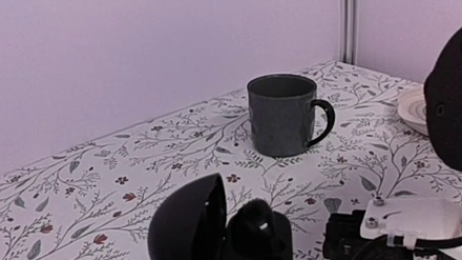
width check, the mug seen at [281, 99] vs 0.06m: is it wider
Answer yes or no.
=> Yes.
